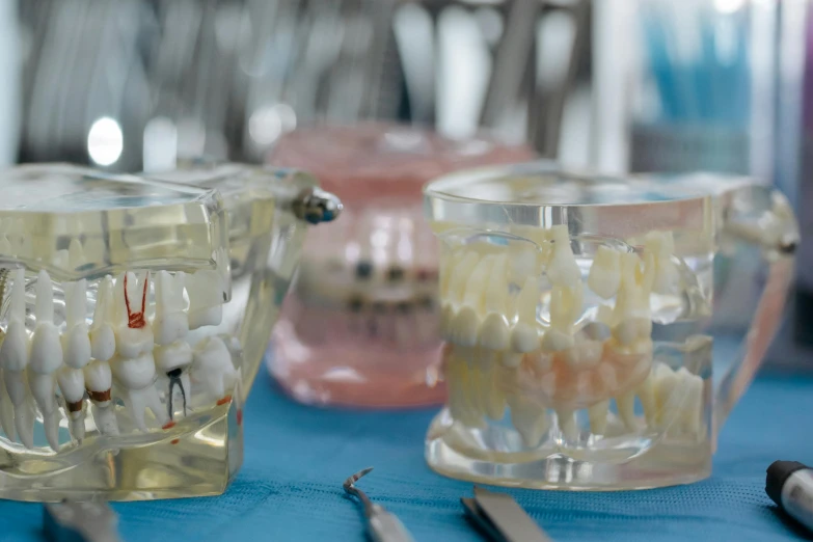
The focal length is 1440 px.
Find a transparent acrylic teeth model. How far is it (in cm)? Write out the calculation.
Position in the image: (593, 322)
Edge pixels: (428, 437), (780, 197)
Apparent span = sqrt((780 - 428)^2 + (437 - 197)^2) = 426 px
Real span ≈ 8.5 cm
Depth = focal length * real span / apparent span = 1440 * 8.5 / 426 = 28.7 cm
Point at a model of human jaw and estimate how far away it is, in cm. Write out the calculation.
Position in the image: (561, 339)
Edge pixels: (442, 309), (702, 380)
Apparent span = sqrt((702 - 442)^2 + (380 - 309)^2) = 270 px
Real span ≈ 5.3 cm
Depth = focal length * real span / apparent span = 1440 * 5.3 / 270 = 28.3 cm
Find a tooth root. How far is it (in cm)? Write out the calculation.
Position in the image: (47, 405)
Edge pixels: (38, 373), (56, 451)
Apparent span = sqrt((56 - 38)^2 + (451 - 373)^2) = 80 px
Real span ≈ 1.5 cm
Depth = focal length * real span / apparent span = 1440 * 1.5 / 80 = 27.0 cm
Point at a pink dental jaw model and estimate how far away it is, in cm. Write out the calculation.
Position in the image: (371, 267)
Edge pixels: (346, 404), (396, 126)
Apparent span = sqrt((396 - 346)^2 + (404 - 126)^2) = 282 px
Real span ≈ 7.0 cm
Depth = focal length * real span / apparent span = 1440 * 7.0 / 282 = 35.7 cm
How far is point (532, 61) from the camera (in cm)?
47.4
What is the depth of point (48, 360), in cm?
26.3
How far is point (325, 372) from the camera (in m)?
0.358
